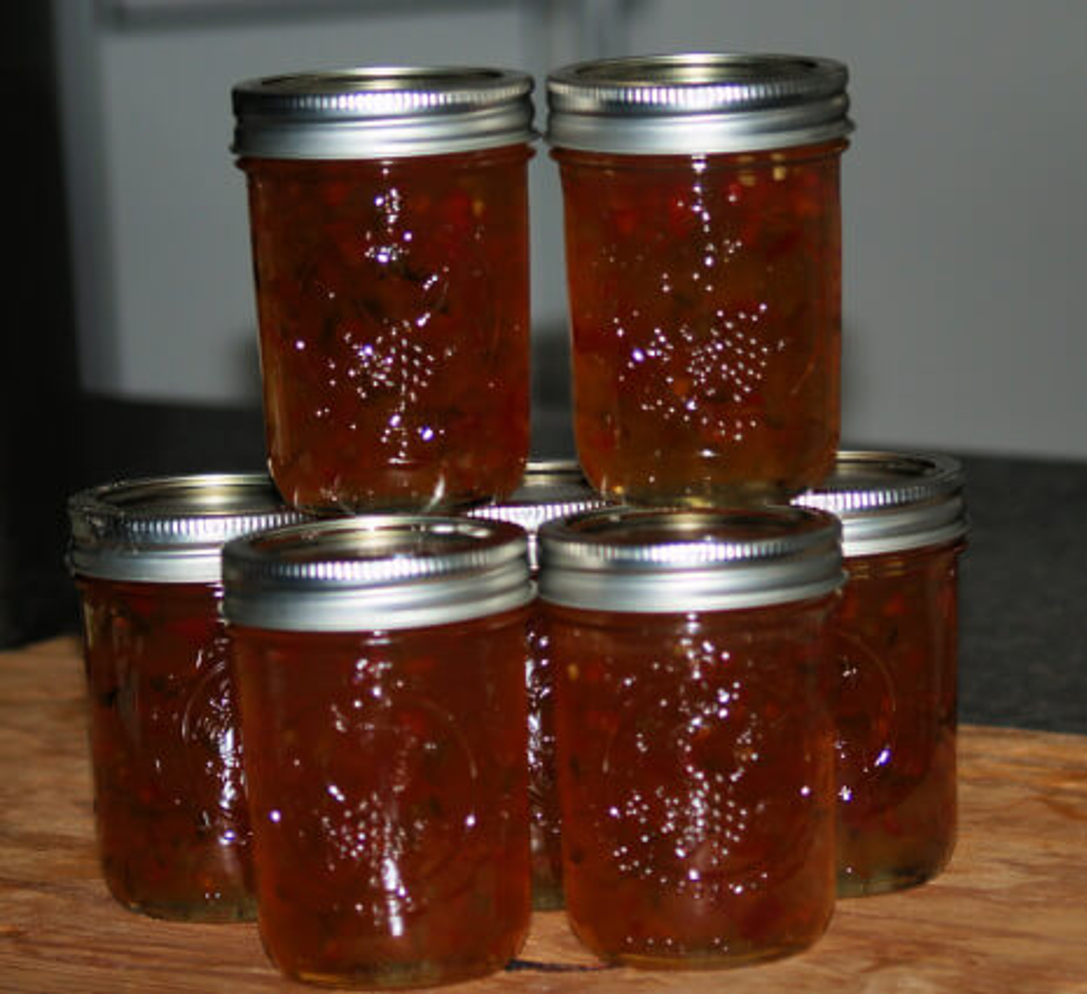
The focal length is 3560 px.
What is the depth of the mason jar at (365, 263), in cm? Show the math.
Edge pixels: (384, 67), (384, 511)
Real size: about 10.3 cm
Size in the image = 511 - 67 = 444 px
Depth = focal length * real size / size in the image = 3560 * 10.3 / 444 = 82.6 cm
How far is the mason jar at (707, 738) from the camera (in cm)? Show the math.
Edge pixels: (690, 509), (690, 967)
Real size: about 10.2 cm
Size in the image = 967 - 509 = 458 px
Depth = focal length * real size / size in the image = 3560 * 10.2 / 458 = 79.3 cm
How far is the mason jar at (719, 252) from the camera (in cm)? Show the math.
Edge pixels: (700, 53), (700, 504)
Real size: about 10.5 cm
Size in the image = 504 - 53 = 451 px
Depth = focal length * real size / size in the image = 3560 * 10.5 / 451 = 82.9 cm
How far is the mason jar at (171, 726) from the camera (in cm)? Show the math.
Edge pixels: (194, 474), (171, 921)
Real size: about 10.6 cm
Size in the image = sqrt((194 - 171)^2 + (921 - 474)^2) = 448 px
Depth = focal length * real size / size in the image = 3560 * 10.6 / 448 = 84.2 cm
